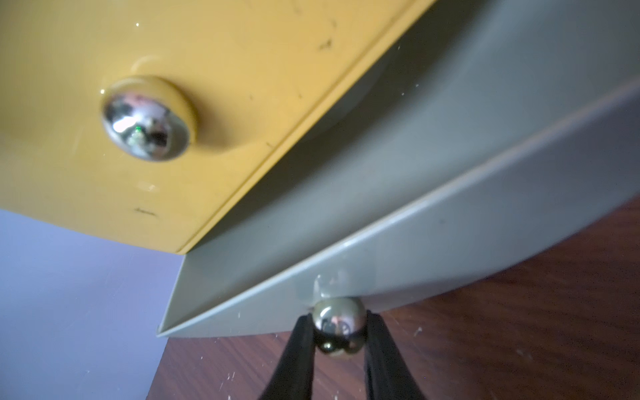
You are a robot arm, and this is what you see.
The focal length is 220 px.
Is point <433, 364> more than 2.1 in from where the picture was taken? (yes/no) Yes.
What distance is point <101, 286> from the camera at? 16.0 in.
Which has the larger distance to the camera, point <70, 69> or point <513, 308>? Point <513, 308>.
Is point <481, 293> nearer to the camera than point <339, 324>, or the other way round? Point <339, 324>.
Does point <198, 192> sit beyond the 6.6 in mark from the camera? (yes/no) No.
Can you estimate how far point <101, 286> is from point <433, 364>? 21.9 in.
